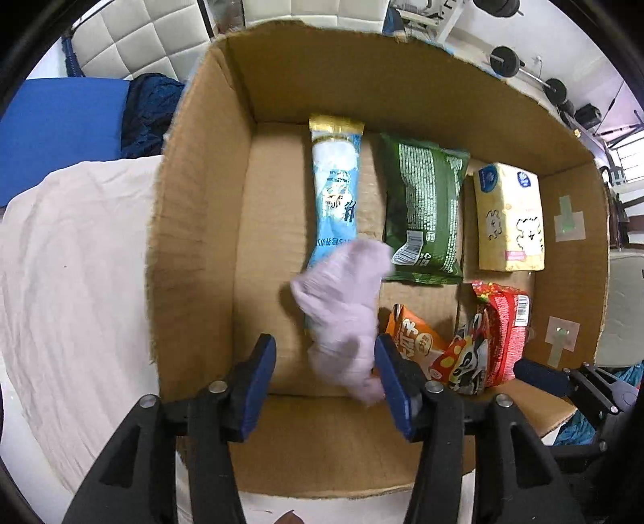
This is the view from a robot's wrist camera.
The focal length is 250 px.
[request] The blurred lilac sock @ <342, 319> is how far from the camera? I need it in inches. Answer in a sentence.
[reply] The camera is separated from the blurred lilac sock @ <342, 319> by 5.9 inches.
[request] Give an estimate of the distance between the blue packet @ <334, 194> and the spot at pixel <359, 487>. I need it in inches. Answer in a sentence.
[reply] The straight-line distance between the blue packet @ <334, 194> and the spot at pixel <359, 487> is 7.1 inches.
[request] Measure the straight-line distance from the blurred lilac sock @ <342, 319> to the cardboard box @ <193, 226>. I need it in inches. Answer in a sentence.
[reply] The estimated distance from the cardboard box @ <193, 226> to the blurred lilac sock @ <342, 319> is 3.9 inches.
